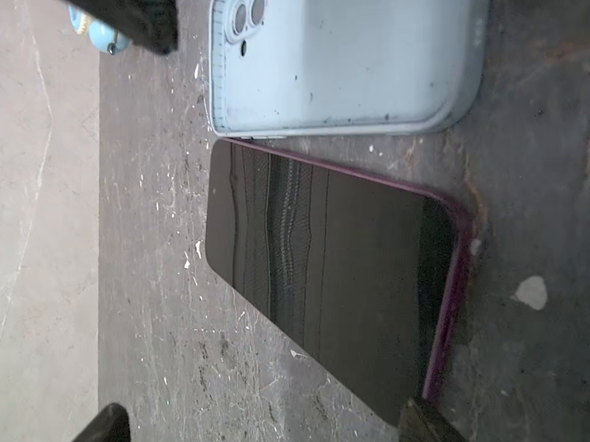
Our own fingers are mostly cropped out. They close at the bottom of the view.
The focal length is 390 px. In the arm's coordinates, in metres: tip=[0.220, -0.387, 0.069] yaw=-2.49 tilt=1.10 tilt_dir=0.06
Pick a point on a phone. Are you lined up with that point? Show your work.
Phone: pixel (335, 263)
Going straight down, the gripper lands at: (399, 386)
Error right in the image ≈ -0.028 m
Error up in the image ≈ 0.034 m
Image right, in the arm's axes = (cos(yaw), sin(yaw)) = (cos(-2.49), sin(-2.49)) = (-0.795, -0.606)
Image up, in the arm's axes = (-sin(yaw), cos(yaw)) = (0.606, -0.795)
Move = error right · image right + error up · image up = -0.028 · (-0.795, -0.606) + 0.034 · (0.606, -0.795) = (0.043, -0.010) m
Target = tip + move = (0.220, -0.387) + (0.043, -0.010) = (0.263, -0.397) m
Distance to move = √(0.043² + (-0.010)²) = 0.044 m
Lined up (within 0.02 m)? 0.044 ≥ 0.02, so no
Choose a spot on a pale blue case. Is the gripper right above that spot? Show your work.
Pale blue case: pixel (346, 39)
Going straight down, the gripper lands at: (399, 386)
Error right in the image ≈ -0.021 m
Error up in the image ≈ 0.111 m
Image right, in the arm's axes = (cos(yaw), sin(yaw)) = (cos(-2.49), sin(-2.49)) = (-0.795, -0.606)
Image up, in the arm's axes = (-sin(yaw), cos(yaw)) = (0.606, -0.795)
Move = error right · image right + error up · image up = -0.021 · (-0.795, -0.606) + 0.111 · (0.606, -0.795) = (0.084, -0.076) m
Target = tip + move = (0.220, -0.387) + (0.084, -0.076) = (0.304, -0.463) m
Distance to move = √(0.084² + (-0.076)²) = 0.113 m
Lined up (within 0.02 m)? 0.113 ≥ 0.02, so no
